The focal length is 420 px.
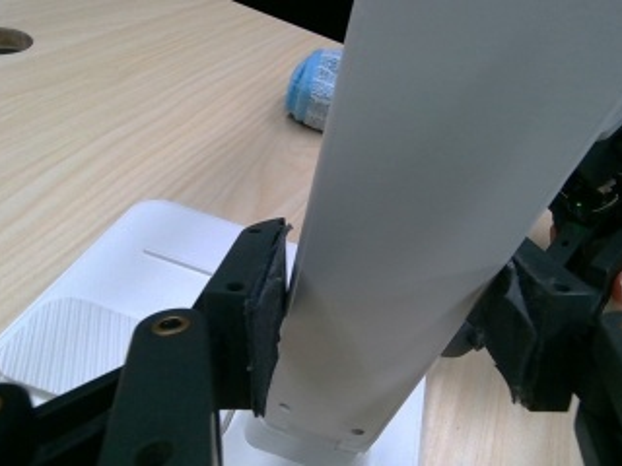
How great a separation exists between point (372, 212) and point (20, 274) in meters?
0.203

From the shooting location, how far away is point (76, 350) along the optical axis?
189mm

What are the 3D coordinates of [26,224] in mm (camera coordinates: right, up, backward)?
(-150, 5, -233)

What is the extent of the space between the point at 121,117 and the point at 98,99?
0.092 feet

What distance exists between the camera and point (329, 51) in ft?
1.081

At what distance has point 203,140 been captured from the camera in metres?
0.308

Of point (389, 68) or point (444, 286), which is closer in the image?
point (389, 68)

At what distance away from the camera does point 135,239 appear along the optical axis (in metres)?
0.237

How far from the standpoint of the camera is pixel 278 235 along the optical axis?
98mm

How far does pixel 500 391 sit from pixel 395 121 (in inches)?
7.41

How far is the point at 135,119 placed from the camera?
0.312 m

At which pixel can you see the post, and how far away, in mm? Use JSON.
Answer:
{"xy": [438, 195], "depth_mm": 73}

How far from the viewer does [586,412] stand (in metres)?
0.067

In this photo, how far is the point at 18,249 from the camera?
0.222 m

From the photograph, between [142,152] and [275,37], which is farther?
[275,37]

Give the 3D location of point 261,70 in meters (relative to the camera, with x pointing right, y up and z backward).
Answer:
(-0.045, 0.151, -0.396)

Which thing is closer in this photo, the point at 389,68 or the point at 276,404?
the point at 389,68
